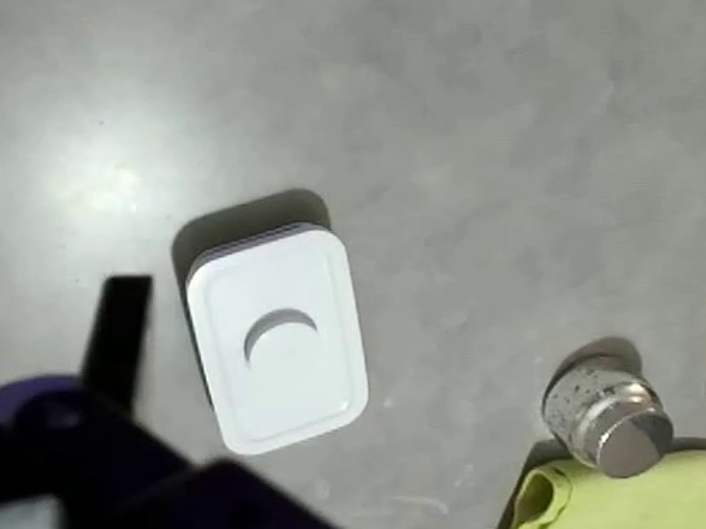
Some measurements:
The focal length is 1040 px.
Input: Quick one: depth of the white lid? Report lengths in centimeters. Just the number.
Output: 66.2
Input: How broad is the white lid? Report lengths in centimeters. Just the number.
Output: 10.6
